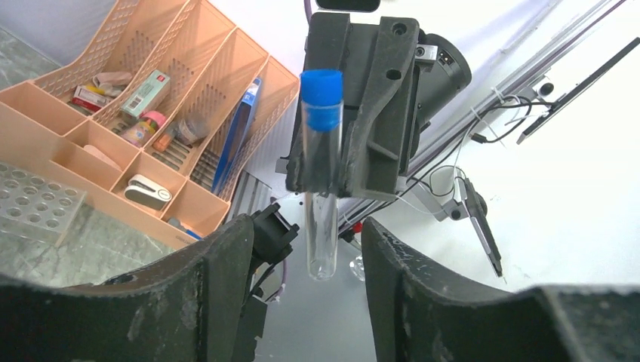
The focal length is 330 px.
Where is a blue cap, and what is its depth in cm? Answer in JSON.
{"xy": [321, 82], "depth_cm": 9.2}
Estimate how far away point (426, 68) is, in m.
0.197
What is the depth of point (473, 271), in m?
1.327
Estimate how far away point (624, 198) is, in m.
0.887
